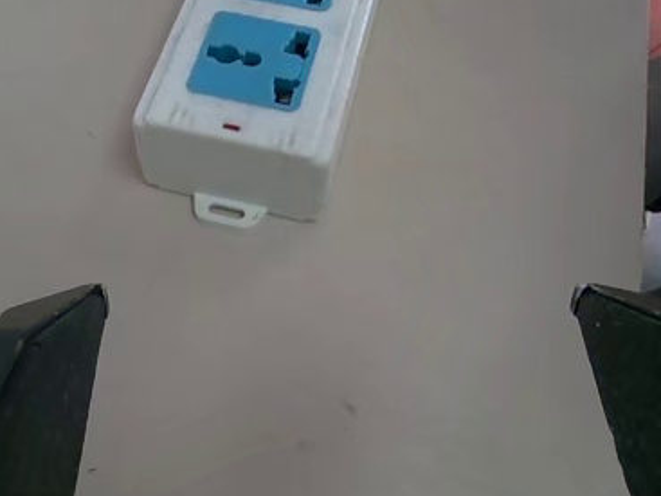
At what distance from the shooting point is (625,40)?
0.838 feet

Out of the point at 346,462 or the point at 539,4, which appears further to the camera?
the point at 539,4

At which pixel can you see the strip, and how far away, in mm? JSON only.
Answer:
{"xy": [267, 18], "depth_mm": 205}

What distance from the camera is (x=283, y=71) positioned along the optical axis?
0.196 meters

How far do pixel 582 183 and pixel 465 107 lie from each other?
1.72 inches

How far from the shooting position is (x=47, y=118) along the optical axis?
0.218 meters

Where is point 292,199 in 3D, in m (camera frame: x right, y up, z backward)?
(-0.011, 0.014, -0.203)

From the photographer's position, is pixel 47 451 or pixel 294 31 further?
pixel 294 31

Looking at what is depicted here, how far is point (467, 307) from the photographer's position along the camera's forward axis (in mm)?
200

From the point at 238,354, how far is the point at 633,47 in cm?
17.5

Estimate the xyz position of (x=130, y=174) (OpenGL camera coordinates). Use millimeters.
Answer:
(-61, 22, -211)

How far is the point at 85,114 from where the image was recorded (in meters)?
0.220

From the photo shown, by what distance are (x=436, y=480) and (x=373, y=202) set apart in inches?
3.21

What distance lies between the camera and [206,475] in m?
0.167

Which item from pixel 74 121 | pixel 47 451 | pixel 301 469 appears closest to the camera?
pixel 47 451

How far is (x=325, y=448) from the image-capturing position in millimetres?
176

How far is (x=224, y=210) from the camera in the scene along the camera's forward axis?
8.23 inches

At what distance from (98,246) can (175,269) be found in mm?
24
